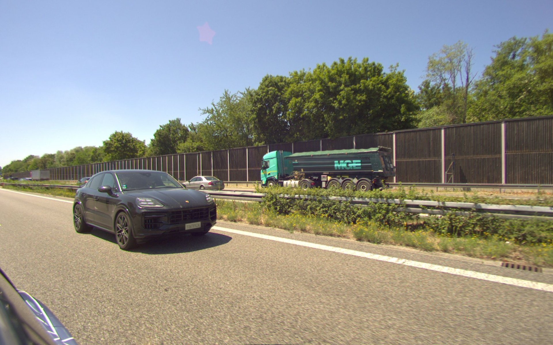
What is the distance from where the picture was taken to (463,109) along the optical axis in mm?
25717

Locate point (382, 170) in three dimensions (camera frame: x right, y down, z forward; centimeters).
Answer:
(756, -5, 1969)

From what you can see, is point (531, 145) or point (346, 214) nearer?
point (346, 214)

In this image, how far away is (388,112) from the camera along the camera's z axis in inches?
1131

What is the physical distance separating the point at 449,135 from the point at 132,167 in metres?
59.4

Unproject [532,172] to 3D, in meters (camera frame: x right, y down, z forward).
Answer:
(18.62, 0.06, 20.59)

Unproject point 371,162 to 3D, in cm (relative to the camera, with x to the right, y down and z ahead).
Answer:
(694, -61, 2018)

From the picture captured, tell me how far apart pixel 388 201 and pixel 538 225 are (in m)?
2.80

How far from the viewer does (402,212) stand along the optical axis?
7.10m

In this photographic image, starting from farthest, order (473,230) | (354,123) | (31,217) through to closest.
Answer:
(354,123), (31,217), (473,230)

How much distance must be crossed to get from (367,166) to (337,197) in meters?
13.1

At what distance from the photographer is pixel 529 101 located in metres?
22.6

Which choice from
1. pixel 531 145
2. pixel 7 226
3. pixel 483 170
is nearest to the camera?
pixel 7 226

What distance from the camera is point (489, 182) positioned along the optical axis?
22205mm

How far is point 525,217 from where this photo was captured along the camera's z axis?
220 inches

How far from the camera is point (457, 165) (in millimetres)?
23602

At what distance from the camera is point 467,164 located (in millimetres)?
23129

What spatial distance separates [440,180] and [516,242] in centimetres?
2105

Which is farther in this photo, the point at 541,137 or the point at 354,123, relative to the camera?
the point at 354,123

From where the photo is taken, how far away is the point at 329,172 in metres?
22.4

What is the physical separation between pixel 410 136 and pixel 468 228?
71.5 feet

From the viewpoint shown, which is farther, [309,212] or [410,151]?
[410,151]

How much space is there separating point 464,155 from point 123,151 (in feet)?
231
